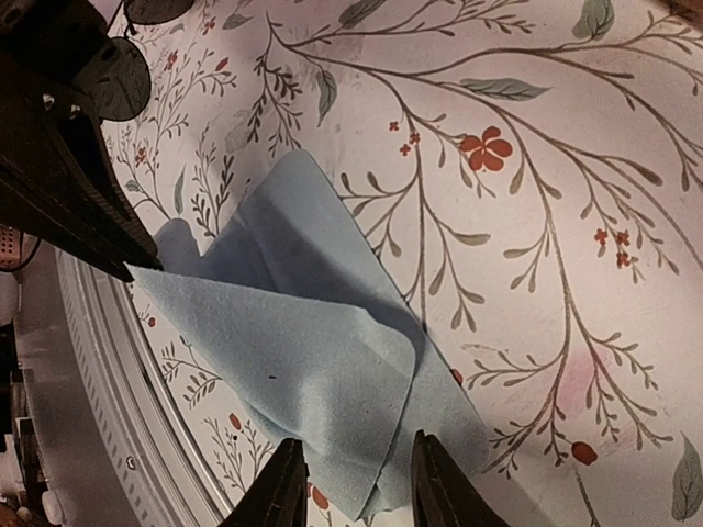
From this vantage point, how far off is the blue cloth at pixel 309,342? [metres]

0.12

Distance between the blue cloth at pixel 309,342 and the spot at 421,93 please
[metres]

0.09

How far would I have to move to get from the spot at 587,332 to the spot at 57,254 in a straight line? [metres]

0.48

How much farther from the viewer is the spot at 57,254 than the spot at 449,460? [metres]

0.26

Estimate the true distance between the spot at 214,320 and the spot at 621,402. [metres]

0.12

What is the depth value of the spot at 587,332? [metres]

0.08

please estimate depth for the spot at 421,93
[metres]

0.12

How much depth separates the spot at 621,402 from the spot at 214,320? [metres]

0.04

